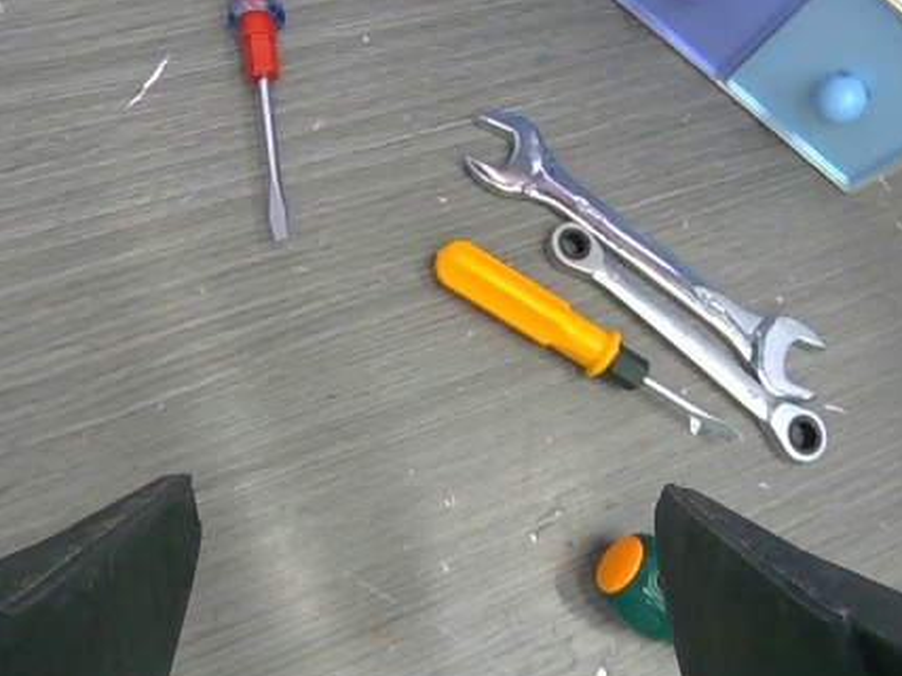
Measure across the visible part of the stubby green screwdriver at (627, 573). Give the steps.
Real size ~ 3.3 cm
Opposite edges: (621, 538), (639, 633)
Apparent size = sqrt((639 - 621)**2 + (633 - 538)**2) = 97 px
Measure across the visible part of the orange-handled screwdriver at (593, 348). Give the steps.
Real size ~ 13.6 cm
Opposite edges: (438, 252), (736, 436)
Apparent size = sqrt((736 - 438)**2 + (436 - 252)**2) = 350 px
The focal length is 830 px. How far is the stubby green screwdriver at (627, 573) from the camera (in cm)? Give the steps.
Depth = focal length * real size / apparent size = 830 * 3.3 / 97 = 28.2 cm
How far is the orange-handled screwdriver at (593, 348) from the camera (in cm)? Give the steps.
Depth = focal length * real size / apparent size = 830 * 13.6 / 350 = 32.3 cm
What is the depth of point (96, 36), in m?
0.294
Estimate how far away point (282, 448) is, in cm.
28.5
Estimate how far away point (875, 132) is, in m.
0.327
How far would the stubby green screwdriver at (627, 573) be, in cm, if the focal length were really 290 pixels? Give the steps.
Depth = focal length * real size / apparent size = 290 * 3.3 / 97 = 9.9 cm
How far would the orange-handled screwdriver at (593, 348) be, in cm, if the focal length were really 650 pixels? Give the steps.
Depth = focal length * real size / apparent size = 650 * 13.6 / 350 = 25.3 cm
